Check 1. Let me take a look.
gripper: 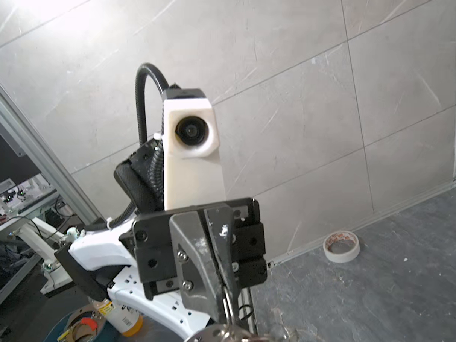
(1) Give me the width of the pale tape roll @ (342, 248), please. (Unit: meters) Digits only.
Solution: 0.096
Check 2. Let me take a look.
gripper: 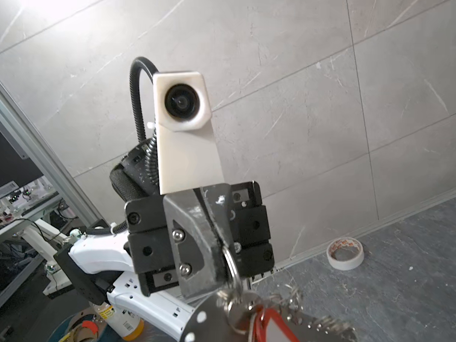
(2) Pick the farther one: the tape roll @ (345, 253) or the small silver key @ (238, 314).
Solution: tape roll
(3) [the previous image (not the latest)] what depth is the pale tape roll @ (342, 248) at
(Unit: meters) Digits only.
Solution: 0.680
